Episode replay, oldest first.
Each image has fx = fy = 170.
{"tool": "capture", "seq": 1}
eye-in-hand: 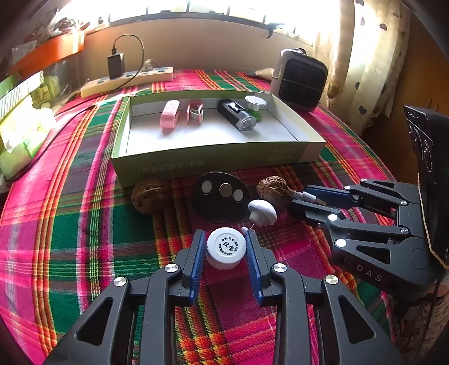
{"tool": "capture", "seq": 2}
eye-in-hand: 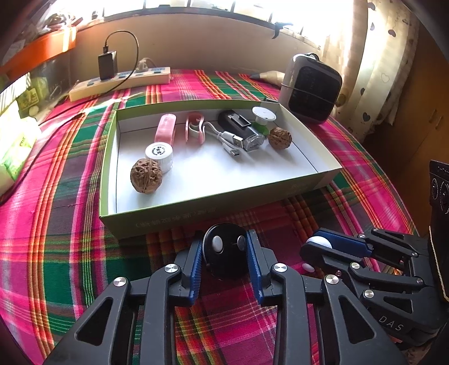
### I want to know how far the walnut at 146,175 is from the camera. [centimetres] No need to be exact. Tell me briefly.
That's 13 cm.

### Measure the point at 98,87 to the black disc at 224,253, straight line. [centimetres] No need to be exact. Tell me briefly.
Best guess: 41 cm.

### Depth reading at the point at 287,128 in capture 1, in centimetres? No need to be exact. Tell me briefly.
I'd estimate 26 cm.

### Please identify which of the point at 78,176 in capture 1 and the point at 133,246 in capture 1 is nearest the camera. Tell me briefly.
The point at 133,246 in capture 1 is closer.

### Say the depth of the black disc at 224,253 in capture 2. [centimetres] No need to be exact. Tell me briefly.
Around 10 cm.

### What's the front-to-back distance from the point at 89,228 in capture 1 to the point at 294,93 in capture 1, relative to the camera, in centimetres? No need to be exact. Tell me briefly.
Roughly 18 cm farther from the camera.

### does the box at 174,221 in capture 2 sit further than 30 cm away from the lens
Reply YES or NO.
NO.

